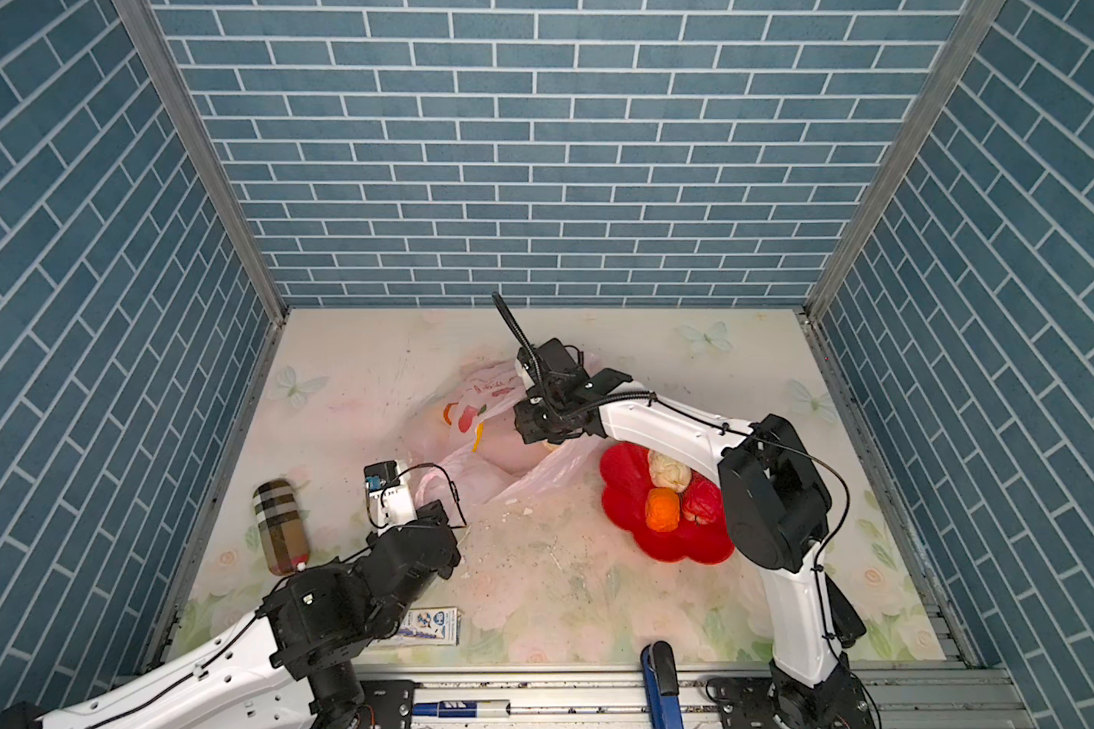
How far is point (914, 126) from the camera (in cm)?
92.9
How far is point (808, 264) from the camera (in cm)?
118.4
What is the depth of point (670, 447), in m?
0.622
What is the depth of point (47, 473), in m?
0.662
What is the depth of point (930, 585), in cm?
91.8
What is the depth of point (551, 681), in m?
0.787
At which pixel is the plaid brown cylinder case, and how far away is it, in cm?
(275, 501), 91.2 cm
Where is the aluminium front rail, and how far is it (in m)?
(763, 709), 0.749 m
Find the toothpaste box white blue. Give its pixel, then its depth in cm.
(427, 625), 81.1 cm
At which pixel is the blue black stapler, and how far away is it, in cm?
(657, 657), 75.4 cm
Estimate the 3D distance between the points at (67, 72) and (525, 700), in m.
0.998
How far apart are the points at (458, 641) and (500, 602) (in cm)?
8.1
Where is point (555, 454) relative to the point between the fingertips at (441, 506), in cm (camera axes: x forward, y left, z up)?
5.8, -15.7, 6.0
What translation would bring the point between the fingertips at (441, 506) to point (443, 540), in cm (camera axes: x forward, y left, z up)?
-18.8, -3.0, 1.5
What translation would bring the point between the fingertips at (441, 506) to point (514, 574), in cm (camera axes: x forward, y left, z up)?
11.3, -9.6, -13.4
